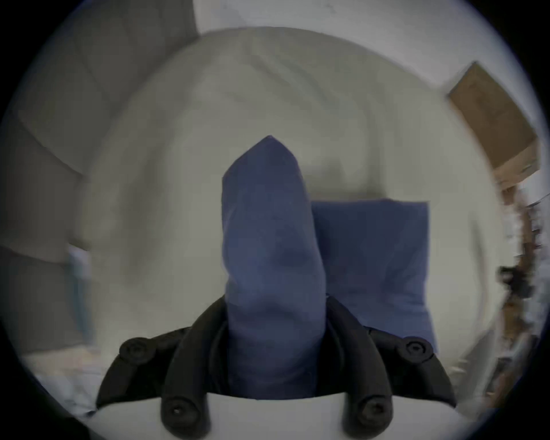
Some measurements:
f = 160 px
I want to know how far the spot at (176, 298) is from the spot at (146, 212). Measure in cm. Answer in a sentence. Between the spot at (176, 298) and the spot at (146, 212), the distance is 11.4 cm.
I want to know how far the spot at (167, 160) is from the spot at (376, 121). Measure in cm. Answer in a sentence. Between the spot at (167, 160) and the spot at (376, 121), the distance is 32.5 cm.
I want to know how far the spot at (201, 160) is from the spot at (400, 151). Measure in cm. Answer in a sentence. Between the spot at (201, 160) and the spot at (400, 151), the distance is 28.6 cm.
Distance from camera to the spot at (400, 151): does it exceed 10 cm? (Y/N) Y
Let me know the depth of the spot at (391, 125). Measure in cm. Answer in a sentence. Relative to the camera, the spot at (391, 125) sits at a depth of 20.2 cm.
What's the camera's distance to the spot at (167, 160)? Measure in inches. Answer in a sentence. The camera is separated from the spot at (167, 160) by 7.2 in.
